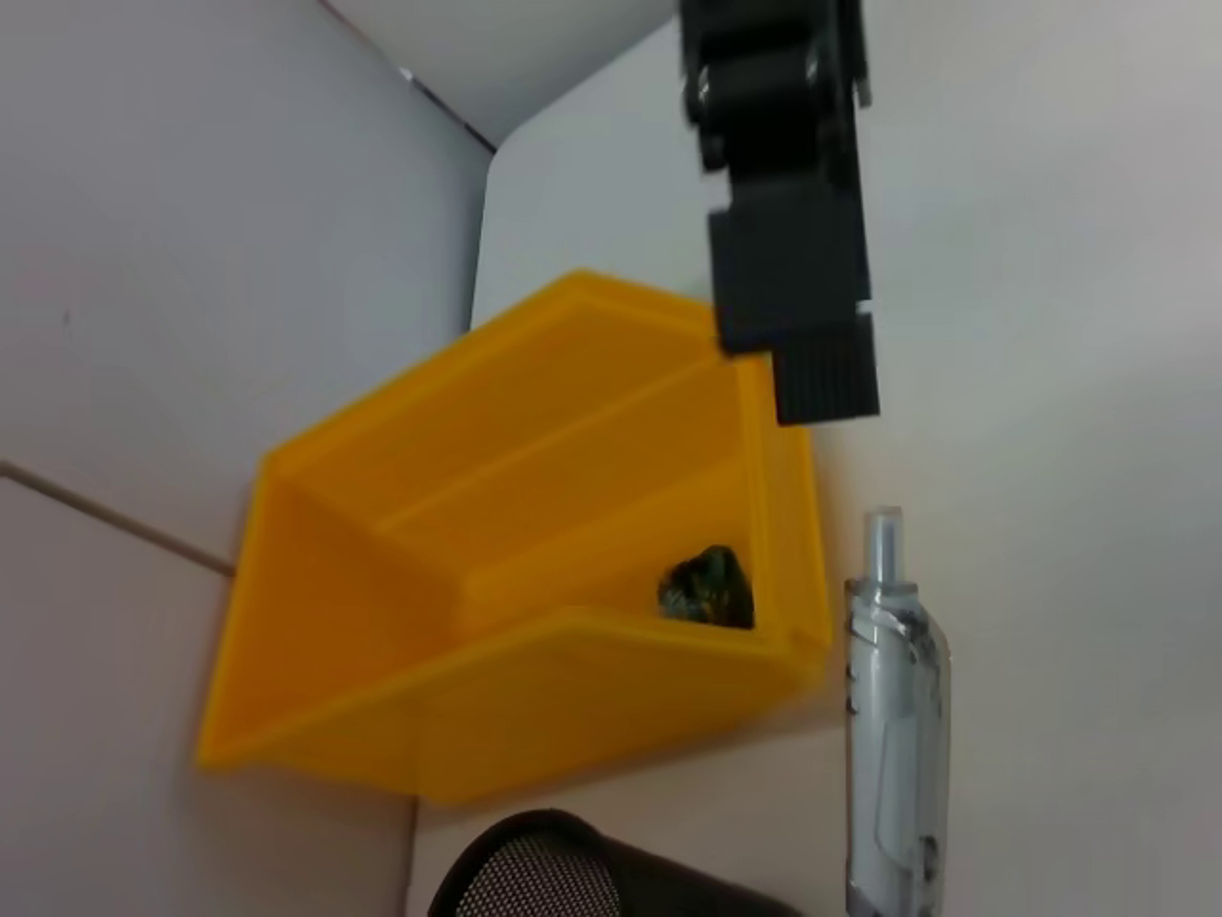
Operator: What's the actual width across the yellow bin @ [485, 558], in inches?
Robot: About 9.2 inches
